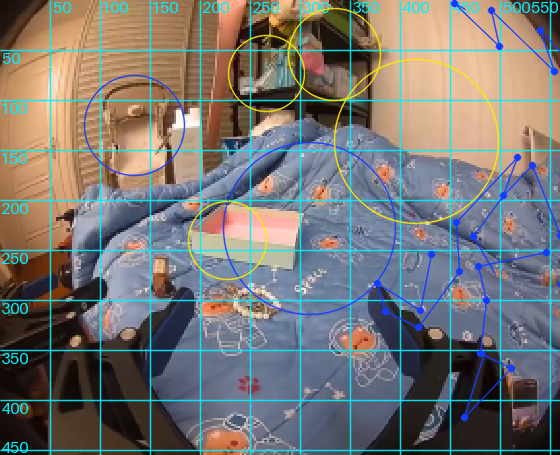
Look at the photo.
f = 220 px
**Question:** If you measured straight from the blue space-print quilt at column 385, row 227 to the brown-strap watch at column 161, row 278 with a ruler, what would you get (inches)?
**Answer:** 19.7 inches.

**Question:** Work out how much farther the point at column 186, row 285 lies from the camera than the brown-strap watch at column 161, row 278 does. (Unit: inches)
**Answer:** 1.7 inches.

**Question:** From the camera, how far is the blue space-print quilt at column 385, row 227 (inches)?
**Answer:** 19.7 inches.

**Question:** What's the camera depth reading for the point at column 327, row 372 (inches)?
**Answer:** 7.4 inches.

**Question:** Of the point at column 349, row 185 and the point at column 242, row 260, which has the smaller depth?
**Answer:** The point at column 242, row 260.

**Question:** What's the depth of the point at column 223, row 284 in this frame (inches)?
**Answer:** 12.7 inches.

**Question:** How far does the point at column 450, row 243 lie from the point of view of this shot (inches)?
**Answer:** 16.9 inches.

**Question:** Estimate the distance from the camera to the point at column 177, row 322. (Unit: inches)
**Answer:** 3.2 inches.

